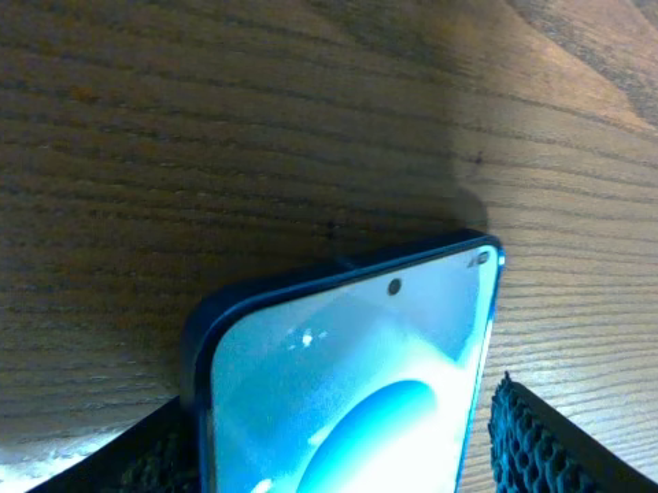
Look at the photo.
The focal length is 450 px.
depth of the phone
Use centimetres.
8 cm
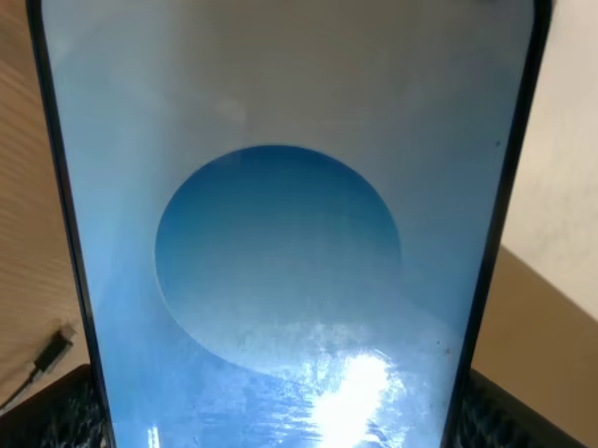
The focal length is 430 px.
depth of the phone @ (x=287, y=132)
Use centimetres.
7 cm
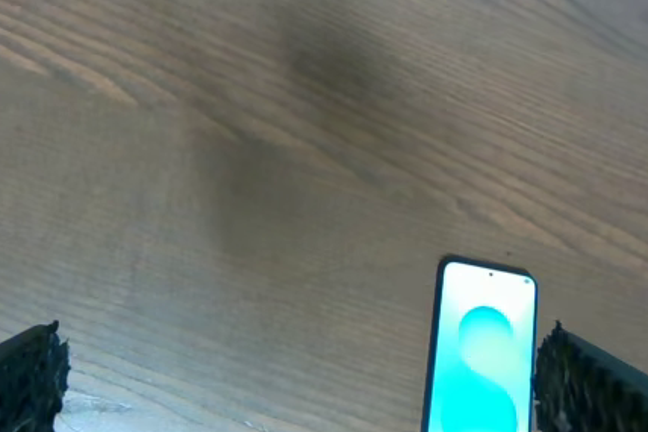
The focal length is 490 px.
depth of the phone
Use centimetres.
34 cm
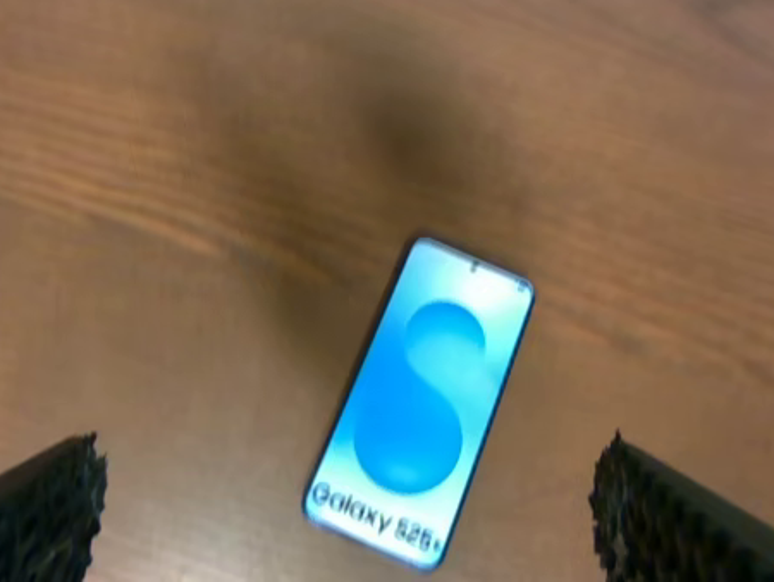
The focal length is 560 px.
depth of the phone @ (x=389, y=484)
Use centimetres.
28 cm
